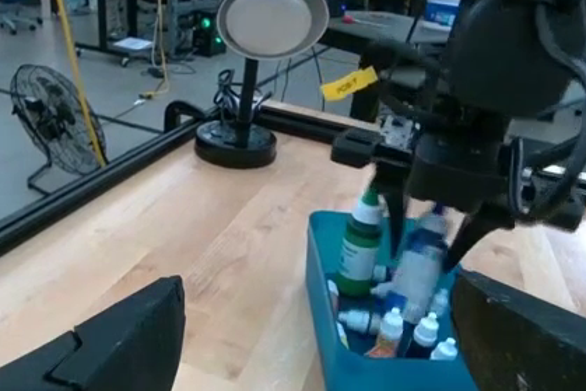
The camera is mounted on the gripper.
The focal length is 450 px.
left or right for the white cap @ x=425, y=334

Right.

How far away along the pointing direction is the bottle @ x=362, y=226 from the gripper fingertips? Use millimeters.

Roughly 259 millimeters.

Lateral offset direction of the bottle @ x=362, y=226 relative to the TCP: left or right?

From what I can see, right.

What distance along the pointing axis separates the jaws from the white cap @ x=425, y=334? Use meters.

Approximately 0.185 meters.

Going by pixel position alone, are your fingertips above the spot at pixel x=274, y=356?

Yes.

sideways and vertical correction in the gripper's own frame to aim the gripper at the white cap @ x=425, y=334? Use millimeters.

It's 102 millimeters right and 148 millimeters down in the gripper's frame.

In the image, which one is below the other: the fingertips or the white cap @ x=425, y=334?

In the image, the white cap @ x=425, y=334 is below the fingertips.

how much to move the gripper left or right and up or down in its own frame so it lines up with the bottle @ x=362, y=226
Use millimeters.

To center the bottle @ x=362, y=226 on the tool axis, the gripper moves 65 millimeters right and 93 millimeters down.

